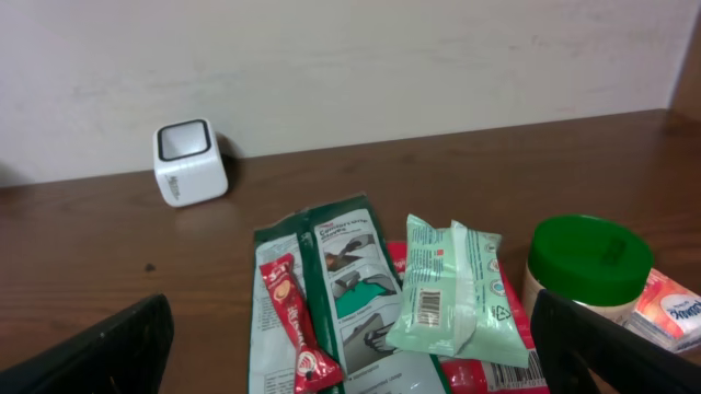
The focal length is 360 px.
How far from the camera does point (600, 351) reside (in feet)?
0.228

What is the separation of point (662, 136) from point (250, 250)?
23.45 inches

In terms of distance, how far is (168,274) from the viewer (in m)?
0.382

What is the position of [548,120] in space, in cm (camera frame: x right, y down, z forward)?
(34.0, -12.6, 59.8)

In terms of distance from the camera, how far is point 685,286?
0.953 feet

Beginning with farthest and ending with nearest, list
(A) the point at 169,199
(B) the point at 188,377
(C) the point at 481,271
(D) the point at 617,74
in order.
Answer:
(D) the point at 617,74 > (A) the point at 169,199 > (B) the point at 188,377 > (C) the point at 481,271

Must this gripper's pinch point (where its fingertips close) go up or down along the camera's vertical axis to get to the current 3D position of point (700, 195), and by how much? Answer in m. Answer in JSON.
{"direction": "up", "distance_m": 0.035}

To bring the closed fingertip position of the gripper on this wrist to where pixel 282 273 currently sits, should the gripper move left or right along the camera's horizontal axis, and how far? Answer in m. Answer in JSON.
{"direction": "left", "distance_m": 0.059}

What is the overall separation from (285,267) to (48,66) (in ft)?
1.692

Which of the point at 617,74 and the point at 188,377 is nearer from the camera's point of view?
the point at 188,377

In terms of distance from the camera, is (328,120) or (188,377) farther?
(328,120)

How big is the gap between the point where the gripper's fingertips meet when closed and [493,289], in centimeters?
17.1

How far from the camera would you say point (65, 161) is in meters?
0.614

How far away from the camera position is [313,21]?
50.8cm

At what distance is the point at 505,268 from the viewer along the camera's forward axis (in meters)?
0.330

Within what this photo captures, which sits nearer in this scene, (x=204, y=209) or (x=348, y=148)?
(x=204, y=209)

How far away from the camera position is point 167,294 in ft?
1.168

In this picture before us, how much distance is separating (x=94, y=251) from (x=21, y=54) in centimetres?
33.7

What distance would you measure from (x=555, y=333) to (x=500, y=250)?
0.942ft

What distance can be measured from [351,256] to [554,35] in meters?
0.474

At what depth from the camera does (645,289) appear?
26.2cm

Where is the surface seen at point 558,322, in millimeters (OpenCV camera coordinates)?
(49, 30, 83)

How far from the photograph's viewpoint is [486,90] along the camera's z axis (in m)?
0.567

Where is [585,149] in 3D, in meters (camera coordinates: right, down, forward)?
(0.341, -0.066, 0.504)

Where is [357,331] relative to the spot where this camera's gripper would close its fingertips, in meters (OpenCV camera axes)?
(0.008, 0.062, 0.159)

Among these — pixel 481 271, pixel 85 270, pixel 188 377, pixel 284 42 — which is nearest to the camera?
pixel 481 271

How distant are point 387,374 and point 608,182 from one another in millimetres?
381
